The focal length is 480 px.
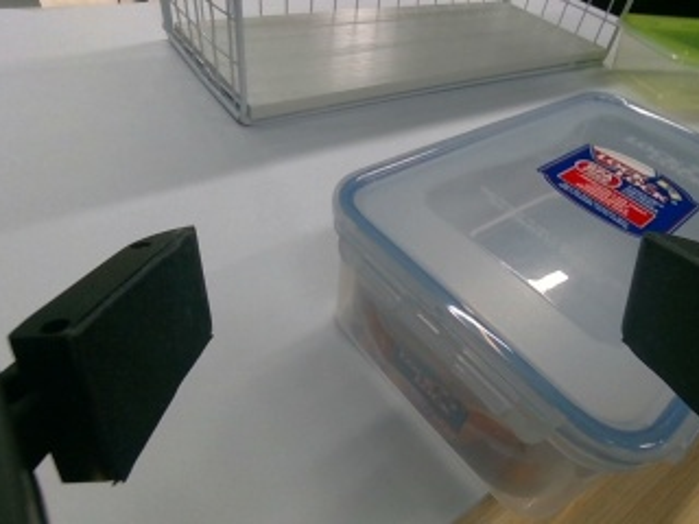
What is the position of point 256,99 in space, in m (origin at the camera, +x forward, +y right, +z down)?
(0.311, -0.059, -0.105)

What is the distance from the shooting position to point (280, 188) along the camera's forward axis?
271 mm

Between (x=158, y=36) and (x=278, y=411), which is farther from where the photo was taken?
(x=158, y=36)

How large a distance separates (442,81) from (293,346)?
27.3cm

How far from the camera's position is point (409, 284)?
0.482ft

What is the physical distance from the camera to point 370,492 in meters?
0.16

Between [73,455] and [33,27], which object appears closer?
[73,455]

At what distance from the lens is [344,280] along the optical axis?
18.9 cm

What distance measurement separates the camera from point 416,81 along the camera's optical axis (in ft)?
1.19

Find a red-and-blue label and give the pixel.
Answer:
(621, 188)

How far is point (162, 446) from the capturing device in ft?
0.53

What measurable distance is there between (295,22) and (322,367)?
1.119 feet

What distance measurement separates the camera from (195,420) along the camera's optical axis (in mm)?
169

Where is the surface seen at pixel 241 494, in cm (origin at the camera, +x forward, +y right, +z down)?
(15.3, -3.4, 7.4)

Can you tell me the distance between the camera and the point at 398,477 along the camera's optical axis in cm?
16.0

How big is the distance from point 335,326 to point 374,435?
5.2 centimetres

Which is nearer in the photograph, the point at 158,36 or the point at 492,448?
the point at 492,448

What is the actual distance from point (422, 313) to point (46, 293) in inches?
6.25
